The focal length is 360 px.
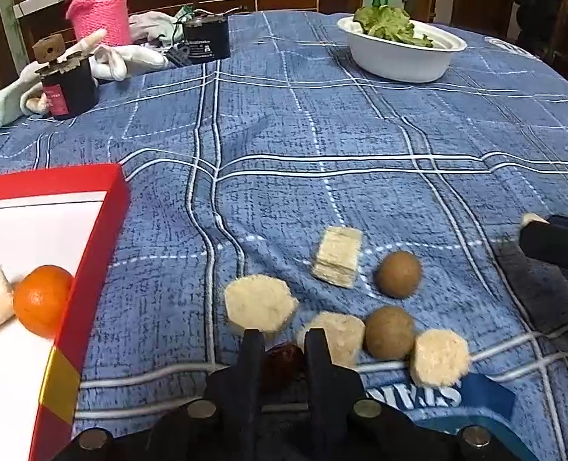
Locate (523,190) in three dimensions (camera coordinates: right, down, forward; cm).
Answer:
(17.8, -3.1, 22.4)

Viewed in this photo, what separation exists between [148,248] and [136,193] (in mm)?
49

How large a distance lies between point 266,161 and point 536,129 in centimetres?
29.5

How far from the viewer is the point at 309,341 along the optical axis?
0.107m

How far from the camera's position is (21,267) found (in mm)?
173

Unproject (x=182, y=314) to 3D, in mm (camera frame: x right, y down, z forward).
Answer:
(-46, 38, 155)

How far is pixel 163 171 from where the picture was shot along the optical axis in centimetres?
20.8

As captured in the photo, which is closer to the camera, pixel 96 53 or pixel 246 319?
pixel 246 319

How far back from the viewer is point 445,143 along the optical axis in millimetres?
263

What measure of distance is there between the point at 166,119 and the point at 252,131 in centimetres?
9.2

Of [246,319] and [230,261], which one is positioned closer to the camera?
[246,319]

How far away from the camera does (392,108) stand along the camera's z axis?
1.013ft

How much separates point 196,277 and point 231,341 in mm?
39

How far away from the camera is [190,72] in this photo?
346mm

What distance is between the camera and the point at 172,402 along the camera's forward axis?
0.127 meters

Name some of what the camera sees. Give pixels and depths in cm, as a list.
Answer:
- red box (91,272): 15.6 cm

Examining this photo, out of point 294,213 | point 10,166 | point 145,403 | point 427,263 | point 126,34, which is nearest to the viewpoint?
point 145,403

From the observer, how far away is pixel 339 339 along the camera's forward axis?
135mm
